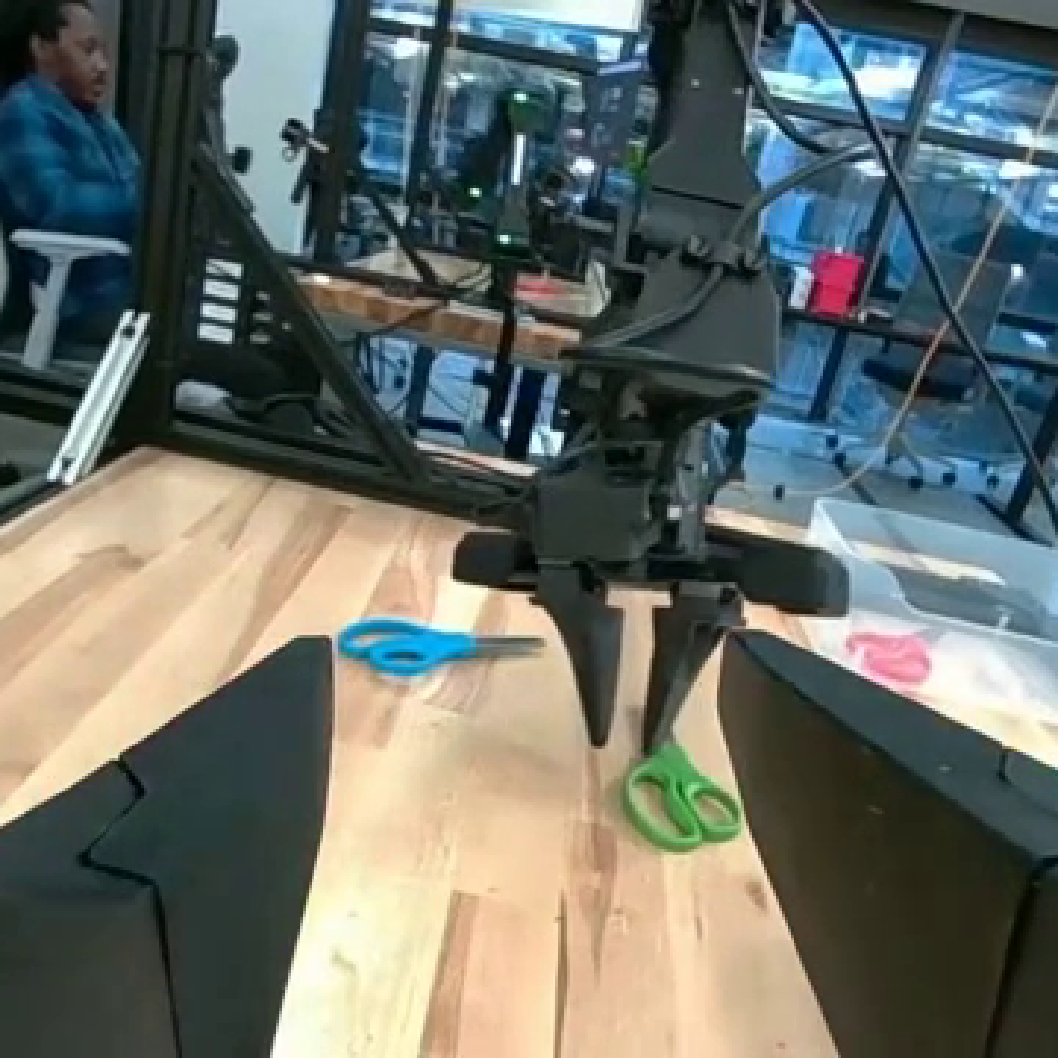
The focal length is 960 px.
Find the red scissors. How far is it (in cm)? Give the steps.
Position in the image: (891, 656)
Edges: (856, 659), (930, 659)
Apparent size = 930 − 856 = 74 px
Real size ≈ 4.5 cm
Depth = focal length × real size ÷ apparent size = 960 × 4.5 ÷ 74 = 58.4 cm
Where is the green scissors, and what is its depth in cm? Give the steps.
Position in the image: (695, 803)
Edges: (636, 765), (713, 842)
Apparent size = √((713 − 636)² + (842 − 765)²) = 109 px
Real size ≈ 5.2 cm
Depth = focal length × real size ÷ apparent size = 960 × 5.2 ÷ 109 = 45.8 cm
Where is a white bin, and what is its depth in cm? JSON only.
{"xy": [971, 589], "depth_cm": 73.8}
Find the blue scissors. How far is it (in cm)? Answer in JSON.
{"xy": [395, 645], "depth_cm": 53.8}
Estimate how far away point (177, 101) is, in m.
0.683
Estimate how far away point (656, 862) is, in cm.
41.4
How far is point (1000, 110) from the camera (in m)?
3.684
